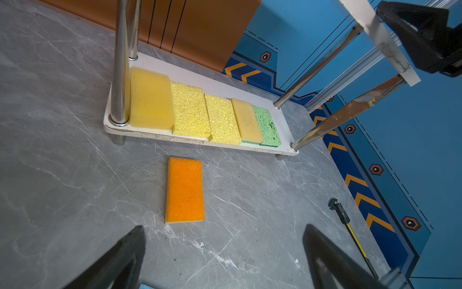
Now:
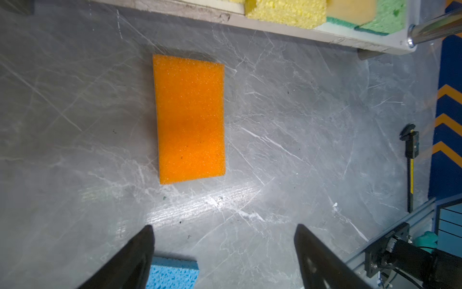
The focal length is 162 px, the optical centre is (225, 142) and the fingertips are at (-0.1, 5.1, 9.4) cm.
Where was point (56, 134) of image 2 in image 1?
[117, 193]
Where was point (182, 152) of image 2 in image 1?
[180, 203]
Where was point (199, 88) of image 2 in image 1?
[190, 171]
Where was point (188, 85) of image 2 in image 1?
[184, 169]
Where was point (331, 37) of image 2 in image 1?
[249, 148]
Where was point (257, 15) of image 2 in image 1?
[213, 141]
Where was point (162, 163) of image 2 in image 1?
[169, 208]
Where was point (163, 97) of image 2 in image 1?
[173, 174]
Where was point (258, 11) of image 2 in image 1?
[213, 139]
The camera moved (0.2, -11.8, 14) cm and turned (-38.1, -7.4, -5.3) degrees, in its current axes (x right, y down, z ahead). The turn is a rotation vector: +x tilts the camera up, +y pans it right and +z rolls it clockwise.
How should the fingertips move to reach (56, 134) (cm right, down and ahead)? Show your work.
In image 1: (117, 193)
Lens distortion: small
Without the rotation = (117, 193) rotated by (38.1, 7.4, 5.3) degrees = (143, 72)
Disparity in x = 143 - 56 = 87 px
Pixels from centre = 143 - 225 = -82 px
Depth = (focal length × move right - pixels from centre × move ahead) / disparity = (162 × 0.2 - (-82) × 14) / 87 = (32.4 - (-1148)) / 87 = 1180.4 / 87 = 13.6 cm
Right of the camera = (x - centre x) × depth / focal length = (56 - 225) × 13.6 / 162 = -14.2 cm
Down from the camera = (y - centre y) × depth / focal length = (134 - 142) × 13.6 / 162 = -0.7 cm
Offset = (right, down, depth) - fingertips = (-14.2, -0.7, 13.6) - (-0.1, 5.1, 9.4) = (-14.1, -5.8, 4.2) cm
Between the fingers? no
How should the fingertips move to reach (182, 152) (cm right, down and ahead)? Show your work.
In image 1: (180, 203)
Lens distortion: small, but non-square pixels can throw off triangulation
Depth ≈ 16.3 cm
Right of the camera = (x - centre x) × depth / focal length = (182 - 225) × 16.3 / 162 = -4.3 cm
Down from the camera = (y - centre y) × depth / focal length = (152 - 142) × 16.3 / 162 = 1.0 cm
Offset = (right, down, depth) - fingertips = (-4.3, 1.0, 16.3) - (-0.1, 5.1, 9.4) = (-4.2, -4.1, 6.9) cm
Between the fingers? no
